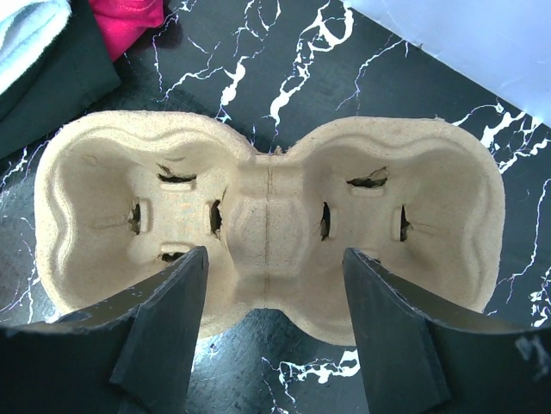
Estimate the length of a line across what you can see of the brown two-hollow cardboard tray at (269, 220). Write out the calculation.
Actual size ≈ 21.1 cm
Edge pixels: (35, 222), (502, 235)
Apparent size = √((502 - 35)² + (235 - 222)²) = 467 px
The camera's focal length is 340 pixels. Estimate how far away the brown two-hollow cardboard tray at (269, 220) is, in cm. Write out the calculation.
Depth = focal length × actual size / apparent size = 340 × 21.1 / 467 = 15.4 cm
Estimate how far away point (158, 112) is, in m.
0.152
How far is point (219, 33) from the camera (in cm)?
22.1
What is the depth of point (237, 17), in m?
0.220
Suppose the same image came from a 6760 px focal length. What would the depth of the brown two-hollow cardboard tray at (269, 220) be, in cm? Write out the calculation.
Depth = focal length × actual size / apparent size = 6760 × 21.1 / 467 = 305.4 cm
